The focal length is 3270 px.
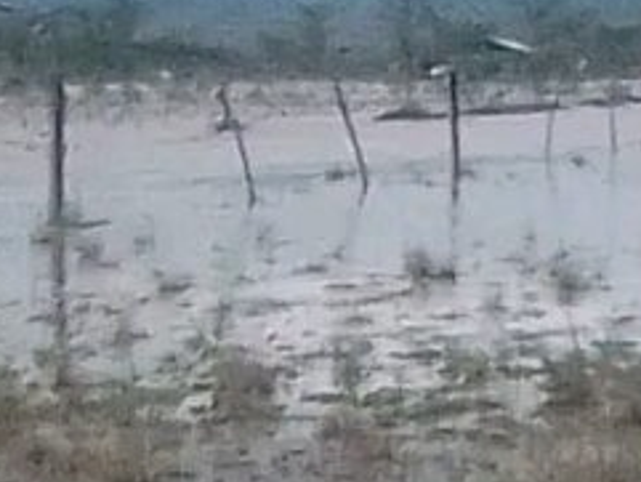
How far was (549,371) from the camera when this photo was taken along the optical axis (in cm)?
2077

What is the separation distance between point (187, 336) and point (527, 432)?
580cm

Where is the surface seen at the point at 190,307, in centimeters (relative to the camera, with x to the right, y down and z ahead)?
(-103, 53, 2590)

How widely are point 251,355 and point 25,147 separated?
111 feet

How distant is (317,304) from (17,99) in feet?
162

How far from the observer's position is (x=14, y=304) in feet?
85.7

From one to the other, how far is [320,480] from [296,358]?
18.1ft

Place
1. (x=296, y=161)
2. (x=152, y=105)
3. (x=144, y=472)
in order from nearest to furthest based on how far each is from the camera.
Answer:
(x=144, y=472) → (x=296, y=161) → (x=152, y=105)

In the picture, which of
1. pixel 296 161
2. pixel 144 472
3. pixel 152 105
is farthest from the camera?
pixel 152 105

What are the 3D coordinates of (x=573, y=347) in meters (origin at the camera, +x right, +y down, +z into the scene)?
(1.71, 0.72, 22.10)

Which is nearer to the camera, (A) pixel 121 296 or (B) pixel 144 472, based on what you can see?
(B) pixel 144 472

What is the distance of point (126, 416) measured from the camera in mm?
18761

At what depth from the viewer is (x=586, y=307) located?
83.9ft

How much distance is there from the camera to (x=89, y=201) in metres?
39.9

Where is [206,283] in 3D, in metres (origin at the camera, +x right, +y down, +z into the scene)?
(-0.99, 0.37, 28.27)

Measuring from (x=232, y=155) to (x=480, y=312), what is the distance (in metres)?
27.4

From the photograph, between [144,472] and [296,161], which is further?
[296,161]

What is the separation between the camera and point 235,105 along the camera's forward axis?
2931 inches

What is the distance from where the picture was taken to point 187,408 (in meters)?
19.4

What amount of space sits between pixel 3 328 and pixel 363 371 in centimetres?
397

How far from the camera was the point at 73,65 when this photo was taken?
78.9m

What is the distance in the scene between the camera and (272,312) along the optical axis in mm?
25527
